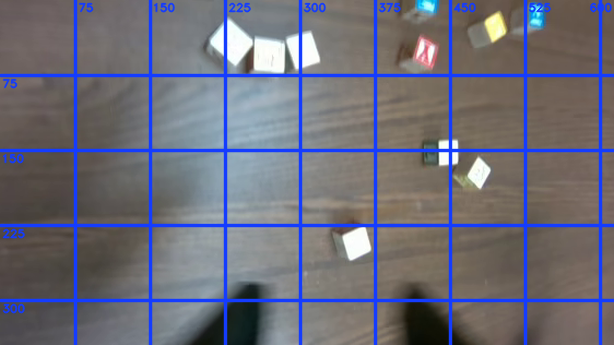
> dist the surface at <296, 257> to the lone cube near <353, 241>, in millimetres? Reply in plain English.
Approximately 66 mm.
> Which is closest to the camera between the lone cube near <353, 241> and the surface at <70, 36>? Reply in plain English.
That would be the surface at <70, 36>.
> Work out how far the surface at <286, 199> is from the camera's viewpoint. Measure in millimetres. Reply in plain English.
That's 391 mm.
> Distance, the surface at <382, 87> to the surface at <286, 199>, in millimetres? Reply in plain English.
That's roughly 179 mm.
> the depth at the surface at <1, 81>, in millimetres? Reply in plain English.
Looks like 296 mm.
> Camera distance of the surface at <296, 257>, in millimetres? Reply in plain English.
Looks like 398 mm.
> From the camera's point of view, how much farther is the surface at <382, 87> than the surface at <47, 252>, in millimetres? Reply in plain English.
Roughly 118 mm farther from the camera.
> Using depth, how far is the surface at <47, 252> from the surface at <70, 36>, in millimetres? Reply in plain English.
The distance is about 188 mm.
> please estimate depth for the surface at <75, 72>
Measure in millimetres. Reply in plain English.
It's roughly 314 mm from the lens.
